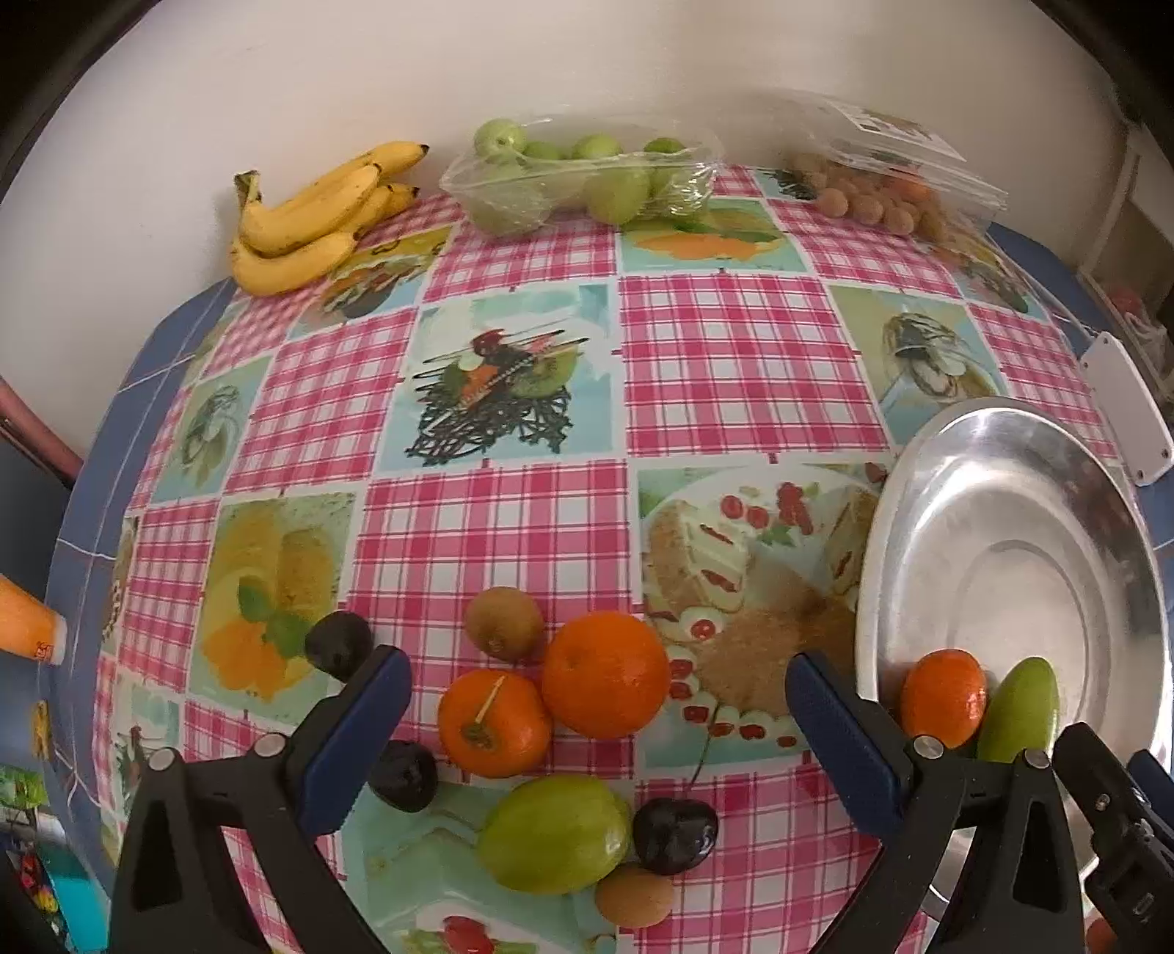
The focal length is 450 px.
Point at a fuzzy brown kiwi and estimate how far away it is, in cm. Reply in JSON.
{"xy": [505, 622], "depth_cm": 14.2}
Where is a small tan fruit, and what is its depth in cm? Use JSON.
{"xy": [632, 897], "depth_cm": 10.1}
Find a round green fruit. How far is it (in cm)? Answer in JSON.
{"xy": [555, 834], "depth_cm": 10.3}
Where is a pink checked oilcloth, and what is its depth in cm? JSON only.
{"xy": [734, 346], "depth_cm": 20.6}
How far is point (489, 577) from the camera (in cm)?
17.3
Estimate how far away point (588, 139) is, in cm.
26.6
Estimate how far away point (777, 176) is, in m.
0.29
